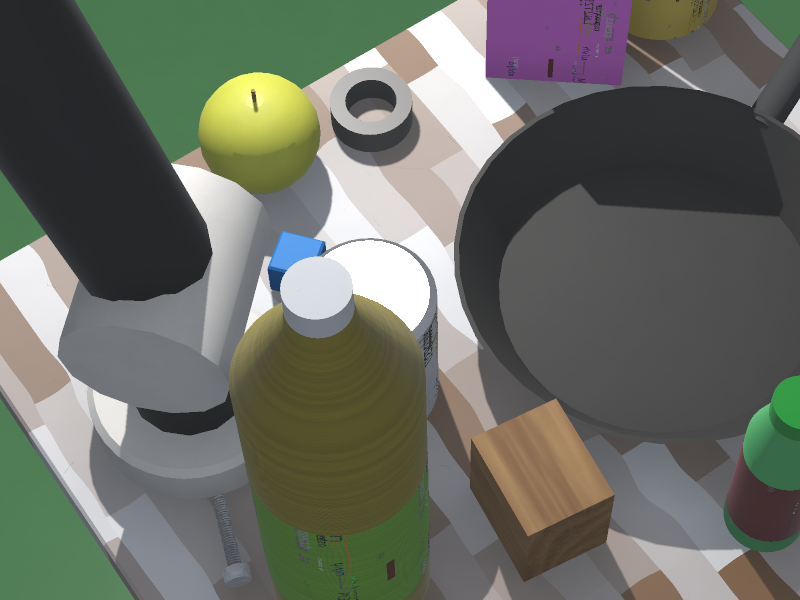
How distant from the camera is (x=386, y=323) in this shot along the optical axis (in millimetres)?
842

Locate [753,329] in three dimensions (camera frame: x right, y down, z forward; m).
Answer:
(0.207, 0.017, 1.127)

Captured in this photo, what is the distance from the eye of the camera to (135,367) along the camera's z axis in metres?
0.970

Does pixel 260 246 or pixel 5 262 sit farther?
pixel 5 262

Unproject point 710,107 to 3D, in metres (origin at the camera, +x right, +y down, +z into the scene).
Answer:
(0.187, -0.116, 1.163)

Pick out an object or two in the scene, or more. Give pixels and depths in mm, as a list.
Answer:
- bolt (234, 563): 1054 mm
- block (540, 489): 1014 mm

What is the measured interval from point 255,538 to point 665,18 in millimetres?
420

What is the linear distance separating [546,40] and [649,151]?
93 mm

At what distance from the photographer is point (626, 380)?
1112 millimetres

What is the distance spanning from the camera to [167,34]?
2347 millimetres

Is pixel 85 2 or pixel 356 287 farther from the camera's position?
pixel 85 2

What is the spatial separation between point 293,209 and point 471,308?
5.84 inches

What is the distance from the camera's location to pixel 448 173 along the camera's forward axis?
3.907ft

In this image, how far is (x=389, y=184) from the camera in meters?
1.188

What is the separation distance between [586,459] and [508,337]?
0.417ft

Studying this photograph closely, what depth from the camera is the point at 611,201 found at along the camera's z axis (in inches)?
46.19

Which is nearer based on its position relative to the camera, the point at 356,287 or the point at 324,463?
the point at 324,463

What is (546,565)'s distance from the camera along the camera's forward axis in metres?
1.051
